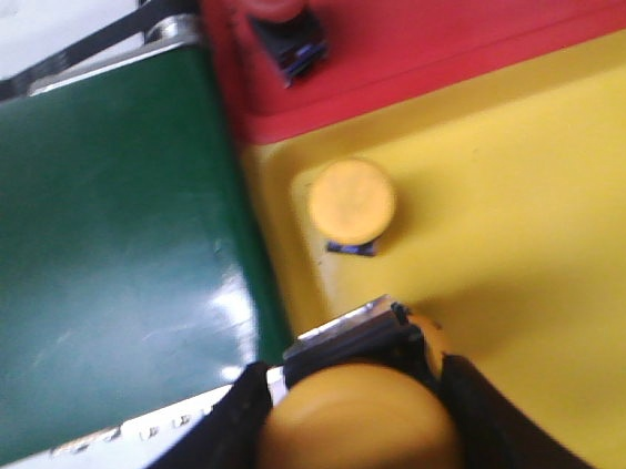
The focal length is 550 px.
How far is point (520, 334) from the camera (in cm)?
30.4
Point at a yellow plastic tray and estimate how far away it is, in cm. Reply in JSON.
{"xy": [548, 233], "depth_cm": 30.9}
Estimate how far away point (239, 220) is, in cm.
24.5
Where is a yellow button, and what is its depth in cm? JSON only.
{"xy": [351, 196], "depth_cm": 23.7}
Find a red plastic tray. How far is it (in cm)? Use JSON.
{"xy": [397, 50], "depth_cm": 32.0}
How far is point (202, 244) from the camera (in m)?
0.243
